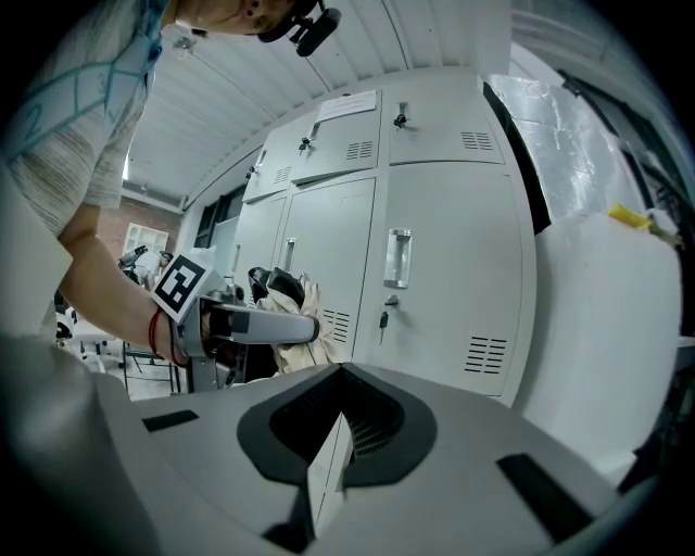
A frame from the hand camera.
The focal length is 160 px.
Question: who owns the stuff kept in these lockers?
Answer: i can't tell from the photo who owns whatever is in the lockers.

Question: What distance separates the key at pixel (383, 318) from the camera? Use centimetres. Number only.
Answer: 24.5

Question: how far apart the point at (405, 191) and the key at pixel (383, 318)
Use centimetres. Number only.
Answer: 24.5

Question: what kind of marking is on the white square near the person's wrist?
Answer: it has a black and white blocky square pattern, like a fiducial marker.

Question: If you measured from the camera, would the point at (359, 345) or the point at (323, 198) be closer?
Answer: point at (359, 345)

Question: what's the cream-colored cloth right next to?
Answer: the gray metal lockers

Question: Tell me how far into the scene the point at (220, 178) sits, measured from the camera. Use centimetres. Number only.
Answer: 177.0

